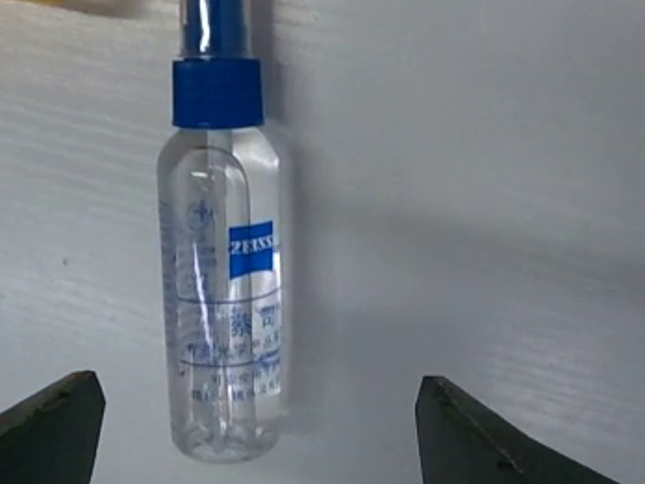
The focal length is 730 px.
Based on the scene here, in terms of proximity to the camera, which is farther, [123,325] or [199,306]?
[123,325]

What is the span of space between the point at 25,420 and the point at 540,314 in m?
0.144

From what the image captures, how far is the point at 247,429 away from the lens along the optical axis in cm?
19.6

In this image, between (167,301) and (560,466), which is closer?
(560,466)

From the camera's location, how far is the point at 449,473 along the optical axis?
0.118 metres

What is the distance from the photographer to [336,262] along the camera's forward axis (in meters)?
0.207

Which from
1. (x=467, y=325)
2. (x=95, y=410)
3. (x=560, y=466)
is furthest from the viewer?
(x=467, y=325)

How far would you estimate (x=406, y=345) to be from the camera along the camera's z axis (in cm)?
21.1

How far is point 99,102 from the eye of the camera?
203 mm

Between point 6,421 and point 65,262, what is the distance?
113mm

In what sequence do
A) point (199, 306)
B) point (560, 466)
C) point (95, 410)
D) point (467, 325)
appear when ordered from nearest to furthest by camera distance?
point (560, 466), point (95, 410), point (199, 306), point (467, 325)

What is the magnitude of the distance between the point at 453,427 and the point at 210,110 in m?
0.099

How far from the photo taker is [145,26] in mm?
197

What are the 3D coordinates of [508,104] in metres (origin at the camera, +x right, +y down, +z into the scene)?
(0.047, -0.035, 0.192)

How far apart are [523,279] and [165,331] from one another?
100mm

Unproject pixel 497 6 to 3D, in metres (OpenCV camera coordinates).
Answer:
(0.043, -0.058, 0.187)

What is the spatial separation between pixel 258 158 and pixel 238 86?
0.059ft

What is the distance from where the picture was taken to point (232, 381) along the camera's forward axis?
19.2 centimetres

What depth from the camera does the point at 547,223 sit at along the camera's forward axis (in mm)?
198

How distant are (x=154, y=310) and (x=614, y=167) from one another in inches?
5.28

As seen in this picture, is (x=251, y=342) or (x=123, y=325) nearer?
(x=251, y=342)

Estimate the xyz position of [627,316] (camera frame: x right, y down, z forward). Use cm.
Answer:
(8.4, 2.1, 20.3)

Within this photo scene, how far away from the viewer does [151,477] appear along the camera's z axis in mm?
233
